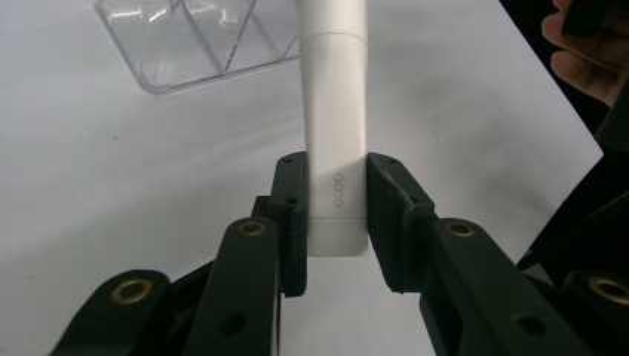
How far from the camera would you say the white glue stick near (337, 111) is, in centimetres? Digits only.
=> 10
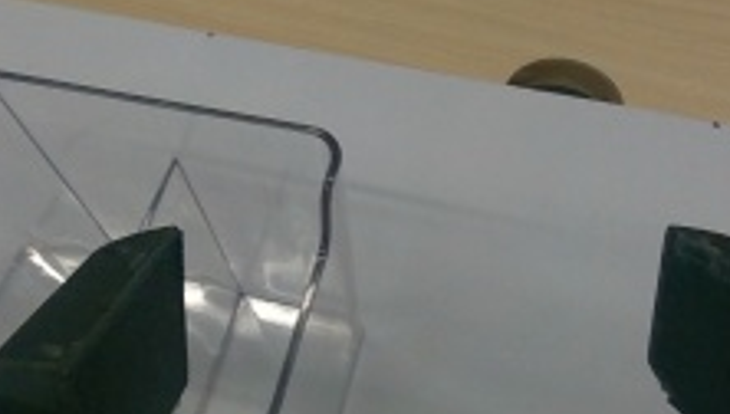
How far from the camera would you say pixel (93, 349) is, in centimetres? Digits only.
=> 7
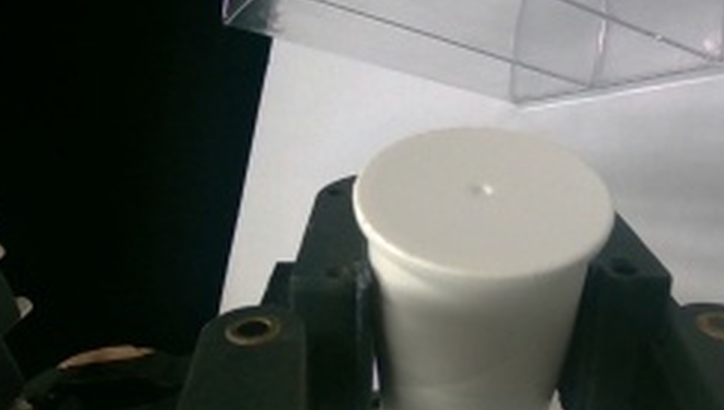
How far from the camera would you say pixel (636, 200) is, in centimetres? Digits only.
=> 16
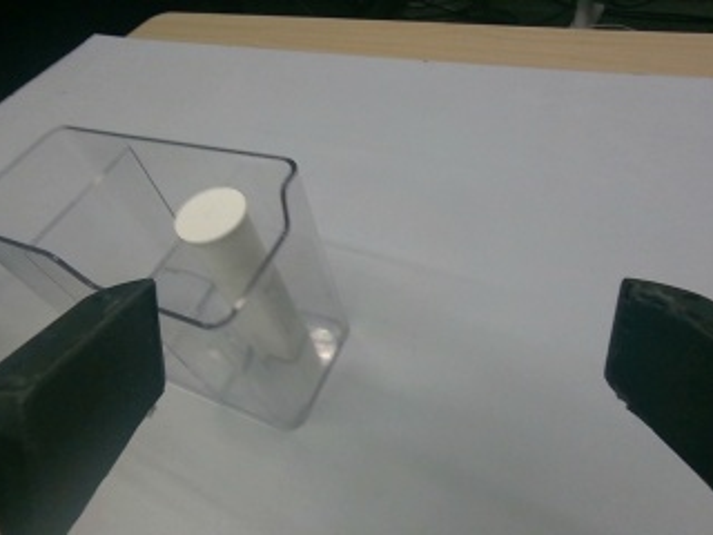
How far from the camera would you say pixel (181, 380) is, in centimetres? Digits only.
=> 22
